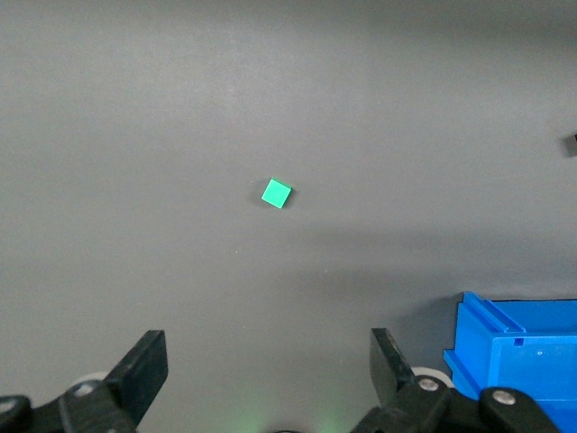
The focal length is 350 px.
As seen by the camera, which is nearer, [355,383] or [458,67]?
[458,67]

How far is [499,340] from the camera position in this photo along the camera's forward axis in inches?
19.02

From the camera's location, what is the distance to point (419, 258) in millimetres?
600

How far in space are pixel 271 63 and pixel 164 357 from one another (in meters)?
0.49

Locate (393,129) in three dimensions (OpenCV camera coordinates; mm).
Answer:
(163, -145, 556)

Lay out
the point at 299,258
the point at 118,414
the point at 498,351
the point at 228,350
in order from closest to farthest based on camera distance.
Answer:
the point at 118,414, the point at 498,351, the point at 299,258, the point at 228,350

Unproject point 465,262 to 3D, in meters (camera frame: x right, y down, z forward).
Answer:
(0.301, 0.072, 0.599)

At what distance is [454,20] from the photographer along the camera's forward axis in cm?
52.0

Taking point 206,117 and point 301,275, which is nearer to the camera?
point 206,117

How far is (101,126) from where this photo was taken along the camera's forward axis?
0.56m

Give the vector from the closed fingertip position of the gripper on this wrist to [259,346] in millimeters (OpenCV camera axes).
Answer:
(-49, 170, 477)

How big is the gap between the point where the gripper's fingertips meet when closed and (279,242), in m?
0.44

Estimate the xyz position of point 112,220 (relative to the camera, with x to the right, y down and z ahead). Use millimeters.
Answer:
(-307, 0, 597)

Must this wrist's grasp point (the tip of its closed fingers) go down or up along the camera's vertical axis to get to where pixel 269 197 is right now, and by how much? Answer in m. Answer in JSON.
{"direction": "up", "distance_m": 0.100}

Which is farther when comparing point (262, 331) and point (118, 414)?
point (262, 331)

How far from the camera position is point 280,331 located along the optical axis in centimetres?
63.4

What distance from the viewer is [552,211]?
579 millimetres

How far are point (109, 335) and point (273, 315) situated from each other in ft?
1.01

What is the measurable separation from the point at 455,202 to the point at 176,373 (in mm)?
591

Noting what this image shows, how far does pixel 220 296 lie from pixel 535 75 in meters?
0.62

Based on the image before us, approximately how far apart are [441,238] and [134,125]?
54.1 cm

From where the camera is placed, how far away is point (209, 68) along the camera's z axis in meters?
0.54

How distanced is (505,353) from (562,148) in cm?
36.9

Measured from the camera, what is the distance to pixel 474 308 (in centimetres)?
57.0

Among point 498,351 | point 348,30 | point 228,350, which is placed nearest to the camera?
point 498,351

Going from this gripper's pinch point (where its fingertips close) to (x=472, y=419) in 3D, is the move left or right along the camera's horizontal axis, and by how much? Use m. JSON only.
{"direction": "right", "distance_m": 0.062}

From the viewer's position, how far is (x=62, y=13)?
52.9 cm
